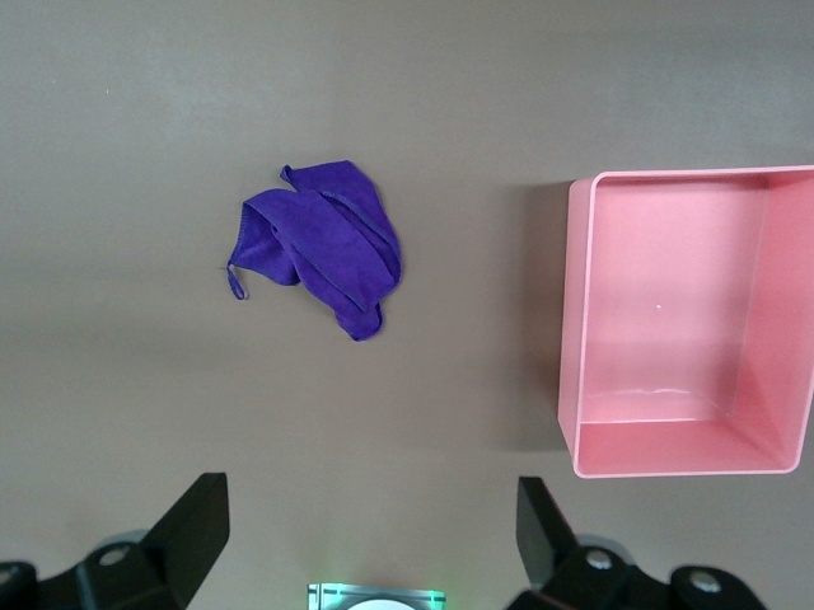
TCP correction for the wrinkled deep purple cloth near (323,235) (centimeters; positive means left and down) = (+7.9, -9.3)
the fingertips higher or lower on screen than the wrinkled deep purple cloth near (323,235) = lower
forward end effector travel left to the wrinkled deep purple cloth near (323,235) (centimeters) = 38.1
